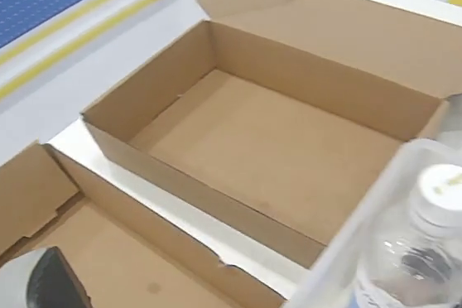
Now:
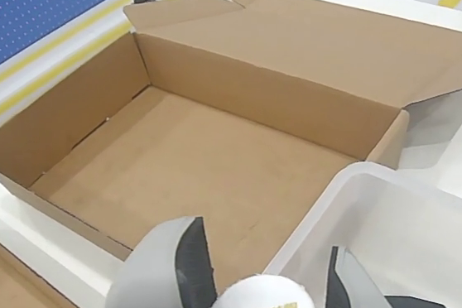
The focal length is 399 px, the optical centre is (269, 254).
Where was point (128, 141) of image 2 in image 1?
[201, 116]
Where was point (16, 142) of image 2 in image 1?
[114, 111]
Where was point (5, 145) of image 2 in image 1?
[106, 113]
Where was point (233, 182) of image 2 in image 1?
[296, 154]
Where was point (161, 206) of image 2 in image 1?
[236, 171]
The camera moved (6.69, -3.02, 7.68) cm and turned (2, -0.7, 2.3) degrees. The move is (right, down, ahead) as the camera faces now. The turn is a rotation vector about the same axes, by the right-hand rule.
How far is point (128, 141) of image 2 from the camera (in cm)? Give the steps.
Match in image 1: (201, 116)
Lens distortion: small
With the camera's turn undone = (201, 116) rotated by (-2, 0.7, -2.3) degrees = (202, 134)
Disparity in x = 202 − 128 = 74 px
Pixels from centre = 202 − 269 = -67 px
Depth = (focal length × move right − pixels from centre × move ahead) / disparity = (399 × 6.69 − (-67) × 7.68) / 74 = (2669.31 − (-514.56)) / 74 = 3183.87 / 74 = 43.0 cm
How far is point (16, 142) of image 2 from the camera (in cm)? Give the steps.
Match in image 1: (114, 111)
Lens distortion: too large to triangulate
Estimated depth ≈ 37.3 cm
